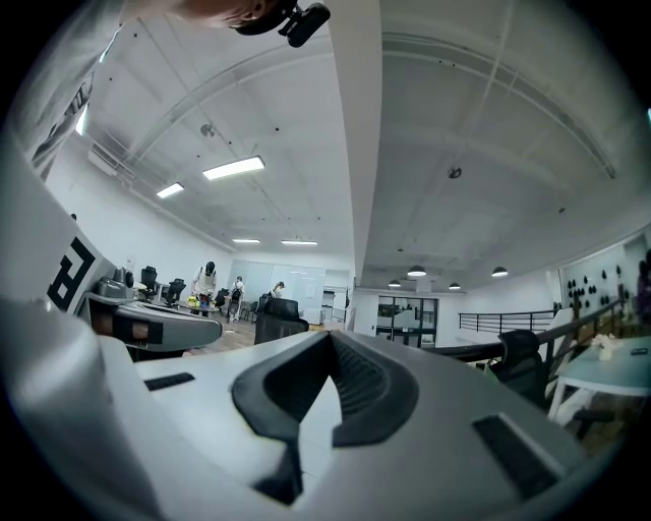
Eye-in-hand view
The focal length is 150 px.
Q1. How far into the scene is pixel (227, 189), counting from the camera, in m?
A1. 3.393

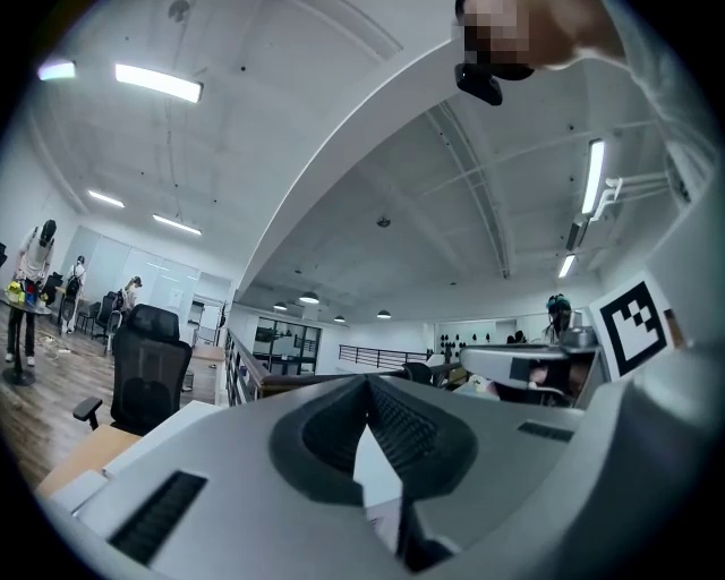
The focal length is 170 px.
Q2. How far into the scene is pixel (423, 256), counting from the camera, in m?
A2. 3.910

